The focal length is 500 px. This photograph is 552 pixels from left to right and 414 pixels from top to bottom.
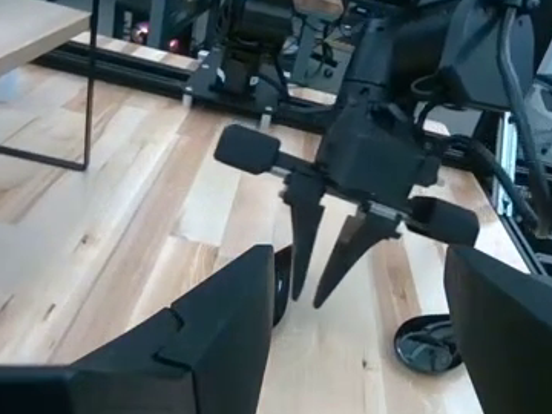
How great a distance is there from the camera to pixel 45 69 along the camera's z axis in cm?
67.1

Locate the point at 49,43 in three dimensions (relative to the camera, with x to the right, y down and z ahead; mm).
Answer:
(-156, -113, 351)

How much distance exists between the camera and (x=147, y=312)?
356 mm

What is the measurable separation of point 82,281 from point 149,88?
1.273 ft

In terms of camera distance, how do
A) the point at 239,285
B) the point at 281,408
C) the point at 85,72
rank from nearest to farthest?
the point at 239,285 → the point at 281,408 → the point at 85,72

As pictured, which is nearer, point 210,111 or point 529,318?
point 529,318

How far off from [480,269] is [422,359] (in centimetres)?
29.5

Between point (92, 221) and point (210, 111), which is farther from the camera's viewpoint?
point (210, 111)

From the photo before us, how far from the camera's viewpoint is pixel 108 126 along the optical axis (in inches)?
22.75

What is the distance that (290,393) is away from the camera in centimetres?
32.2

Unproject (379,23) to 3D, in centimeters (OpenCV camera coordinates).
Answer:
(6.9, -12.3, 32.1)

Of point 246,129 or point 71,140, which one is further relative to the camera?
point 71,140

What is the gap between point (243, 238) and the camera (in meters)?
0.451

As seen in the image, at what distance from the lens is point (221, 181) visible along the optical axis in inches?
20.80

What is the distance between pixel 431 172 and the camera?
0.963 feet

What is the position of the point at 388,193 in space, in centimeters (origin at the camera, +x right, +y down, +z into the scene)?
(6.7, -0.8, 29.0)

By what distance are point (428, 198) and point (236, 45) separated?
15.76 inches

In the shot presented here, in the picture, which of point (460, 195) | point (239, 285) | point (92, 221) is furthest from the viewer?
point (460, 195)

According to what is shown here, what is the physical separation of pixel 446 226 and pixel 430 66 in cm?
11.3

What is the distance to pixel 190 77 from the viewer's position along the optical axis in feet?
2.266

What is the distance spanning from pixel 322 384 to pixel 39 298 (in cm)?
19.7

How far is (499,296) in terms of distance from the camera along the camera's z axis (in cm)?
7.9

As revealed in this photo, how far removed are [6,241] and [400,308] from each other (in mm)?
311
